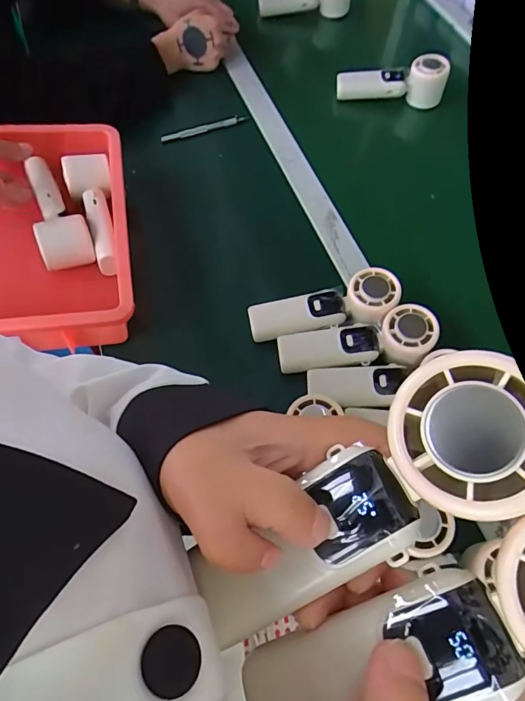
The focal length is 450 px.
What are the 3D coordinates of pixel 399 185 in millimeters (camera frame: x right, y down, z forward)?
(258, -311, 844)

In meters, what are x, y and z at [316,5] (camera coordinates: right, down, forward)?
(0.098, -0.629, 0.816)

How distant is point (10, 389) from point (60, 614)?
0.253ft

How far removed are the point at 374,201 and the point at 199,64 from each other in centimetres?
39.7

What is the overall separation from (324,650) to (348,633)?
0.040 ft

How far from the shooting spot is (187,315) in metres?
0.668

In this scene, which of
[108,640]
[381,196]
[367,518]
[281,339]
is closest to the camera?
[108,640]

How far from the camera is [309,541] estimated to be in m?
0.162

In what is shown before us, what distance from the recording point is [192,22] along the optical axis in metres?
0.682

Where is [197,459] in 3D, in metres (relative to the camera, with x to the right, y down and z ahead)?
(-0.025, 0.042, 0.171)

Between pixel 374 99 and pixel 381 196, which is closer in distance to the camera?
pixel 374 99

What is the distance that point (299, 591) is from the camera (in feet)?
0.578

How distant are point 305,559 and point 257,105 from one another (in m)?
0.659

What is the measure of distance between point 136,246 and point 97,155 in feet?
0.416

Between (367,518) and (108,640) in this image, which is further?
(367,518)

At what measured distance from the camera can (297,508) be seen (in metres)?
0.162

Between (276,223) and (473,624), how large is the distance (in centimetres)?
58.4

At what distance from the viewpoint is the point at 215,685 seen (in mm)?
145

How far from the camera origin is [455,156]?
80.6 centimetres

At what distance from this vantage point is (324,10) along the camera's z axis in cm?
82.1

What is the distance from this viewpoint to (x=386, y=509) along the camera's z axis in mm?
166

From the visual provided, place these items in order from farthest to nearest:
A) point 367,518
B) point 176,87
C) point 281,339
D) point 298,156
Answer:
1. point 176,87
2. point 298,156
3. point 281,339
4. point 367,518

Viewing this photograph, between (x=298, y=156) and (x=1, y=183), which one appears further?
(x=298, y=156)
